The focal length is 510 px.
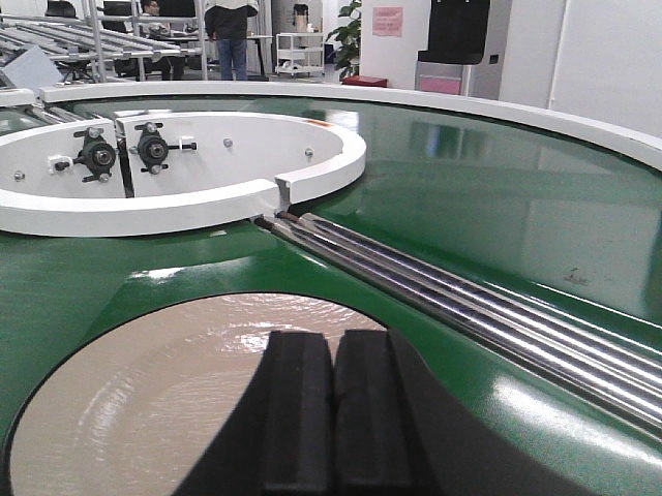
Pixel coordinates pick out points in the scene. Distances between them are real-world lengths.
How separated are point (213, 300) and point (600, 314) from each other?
0.322 m

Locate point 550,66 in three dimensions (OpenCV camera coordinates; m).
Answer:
(1.285, -0.942, 2.988)

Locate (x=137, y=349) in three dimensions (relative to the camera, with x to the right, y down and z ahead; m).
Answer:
(-0.122, 0.077, 0.326)

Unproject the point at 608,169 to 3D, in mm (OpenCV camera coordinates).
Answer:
(463, -97, 854)

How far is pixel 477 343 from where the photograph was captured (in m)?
0.399

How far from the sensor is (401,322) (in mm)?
429

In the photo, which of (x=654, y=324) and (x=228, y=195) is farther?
(x=228, y=195)

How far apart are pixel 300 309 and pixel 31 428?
171 millimetres

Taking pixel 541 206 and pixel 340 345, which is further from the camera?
pixel 541 206

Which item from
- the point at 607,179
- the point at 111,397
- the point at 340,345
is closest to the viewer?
the point at 340,345

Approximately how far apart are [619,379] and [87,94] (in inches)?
56.87

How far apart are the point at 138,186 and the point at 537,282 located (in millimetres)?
833

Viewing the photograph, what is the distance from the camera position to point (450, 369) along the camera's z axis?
1.214ft

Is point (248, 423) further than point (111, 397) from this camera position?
No

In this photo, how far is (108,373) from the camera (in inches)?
12.02

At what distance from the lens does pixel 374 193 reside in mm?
744

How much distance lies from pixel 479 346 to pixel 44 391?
0.294 m

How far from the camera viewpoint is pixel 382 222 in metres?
0.639

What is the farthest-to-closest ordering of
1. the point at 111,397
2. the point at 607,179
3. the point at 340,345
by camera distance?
1. the point at 607,179
2. the point at 111,397
3. the point at 340,345

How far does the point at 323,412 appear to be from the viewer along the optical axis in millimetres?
85

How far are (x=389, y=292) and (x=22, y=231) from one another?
1.346ft

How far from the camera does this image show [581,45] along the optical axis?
2865 millimetres

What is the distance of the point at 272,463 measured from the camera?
74 mm
